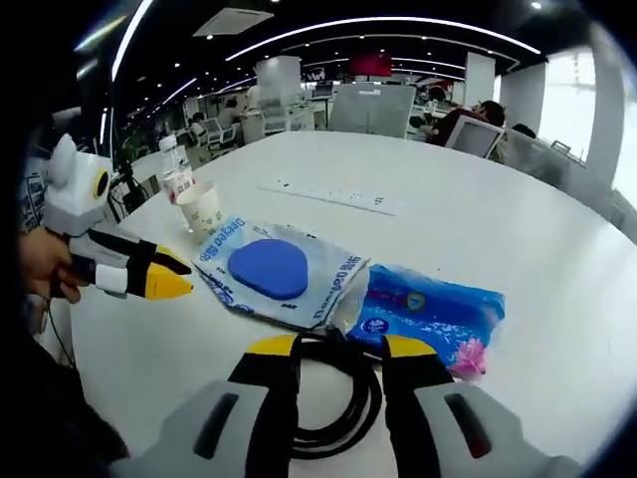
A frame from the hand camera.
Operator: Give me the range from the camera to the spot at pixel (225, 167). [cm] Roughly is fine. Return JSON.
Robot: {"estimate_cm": 61}
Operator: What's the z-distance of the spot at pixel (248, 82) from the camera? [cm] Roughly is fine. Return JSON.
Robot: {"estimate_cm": 387}
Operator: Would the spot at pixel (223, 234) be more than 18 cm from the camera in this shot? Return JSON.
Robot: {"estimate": true}
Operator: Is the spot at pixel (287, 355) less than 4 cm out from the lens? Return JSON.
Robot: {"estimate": false}
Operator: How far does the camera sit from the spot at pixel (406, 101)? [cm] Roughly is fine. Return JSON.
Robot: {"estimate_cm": 77}
